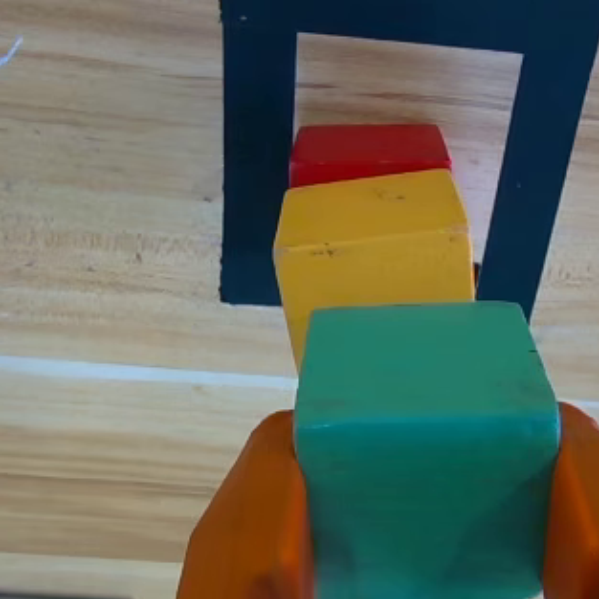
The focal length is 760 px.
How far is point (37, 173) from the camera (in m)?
0.22
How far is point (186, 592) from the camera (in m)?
0.10
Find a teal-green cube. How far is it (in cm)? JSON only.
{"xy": [423, 406], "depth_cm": 11.6}
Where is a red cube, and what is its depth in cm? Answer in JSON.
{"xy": [330, 152], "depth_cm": 19.1}
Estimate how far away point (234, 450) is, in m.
0.28
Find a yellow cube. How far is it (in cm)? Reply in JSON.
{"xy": [381, 238], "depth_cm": 15.1}
